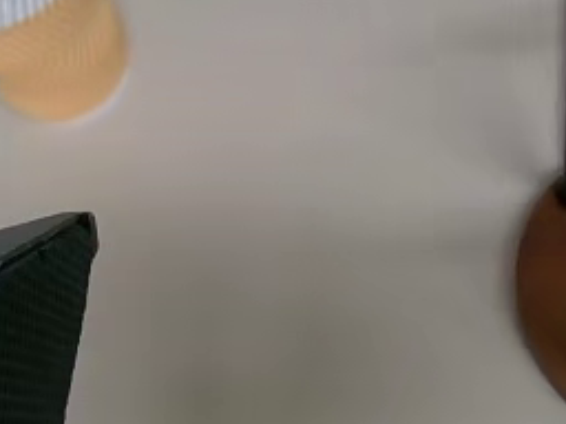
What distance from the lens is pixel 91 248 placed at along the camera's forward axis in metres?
0.105

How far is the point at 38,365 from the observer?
85mm

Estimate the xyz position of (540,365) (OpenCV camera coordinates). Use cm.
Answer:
(7.6, 4.5, 25.9)

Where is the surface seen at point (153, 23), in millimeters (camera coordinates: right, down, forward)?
(-55, -80, 368)

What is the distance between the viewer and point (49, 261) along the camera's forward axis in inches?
3.54

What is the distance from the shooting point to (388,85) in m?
0.323

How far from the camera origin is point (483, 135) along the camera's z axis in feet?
0.993

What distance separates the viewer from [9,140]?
1.174 ft

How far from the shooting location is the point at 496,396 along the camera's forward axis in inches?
10.34

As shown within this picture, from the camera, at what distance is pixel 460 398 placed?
0.868 feet

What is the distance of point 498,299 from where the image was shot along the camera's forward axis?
276 mm

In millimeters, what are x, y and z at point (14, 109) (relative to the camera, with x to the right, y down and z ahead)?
(-112, -43, 365)
